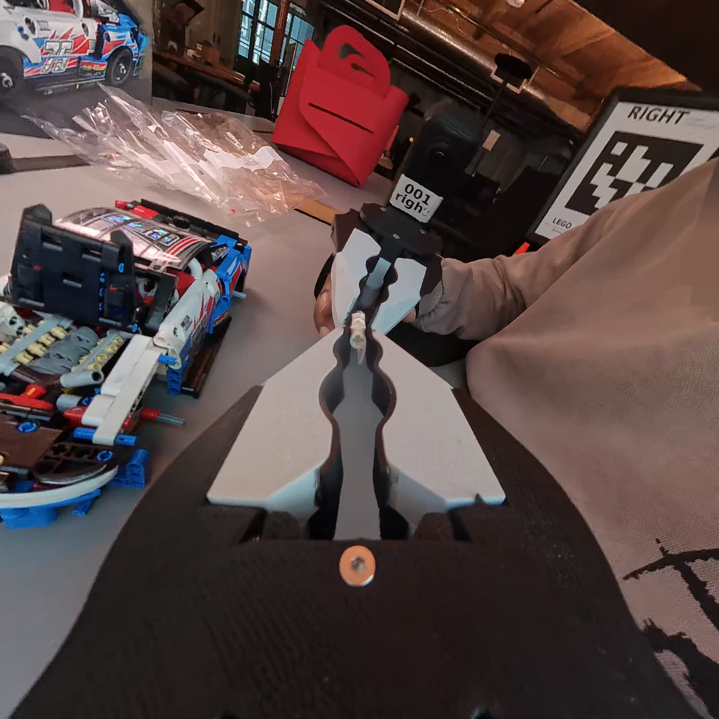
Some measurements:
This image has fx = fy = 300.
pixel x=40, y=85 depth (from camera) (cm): 38.7
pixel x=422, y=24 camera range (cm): 478.3
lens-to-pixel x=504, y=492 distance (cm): 6.6
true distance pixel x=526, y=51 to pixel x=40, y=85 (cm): 663.5
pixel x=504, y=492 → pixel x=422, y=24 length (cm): 719.1
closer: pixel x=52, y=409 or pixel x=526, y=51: pixel x=52, y=409
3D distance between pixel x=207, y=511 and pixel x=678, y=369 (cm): 26.0
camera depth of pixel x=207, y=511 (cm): 6.2
